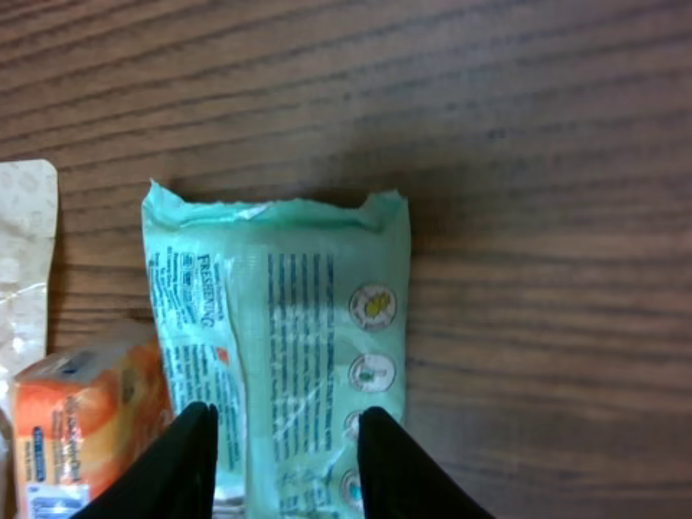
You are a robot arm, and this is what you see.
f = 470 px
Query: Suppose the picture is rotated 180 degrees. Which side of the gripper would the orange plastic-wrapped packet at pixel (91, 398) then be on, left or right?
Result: right
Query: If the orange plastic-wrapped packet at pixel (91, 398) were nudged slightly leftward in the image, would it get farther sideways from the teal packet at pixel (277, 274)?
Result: yes
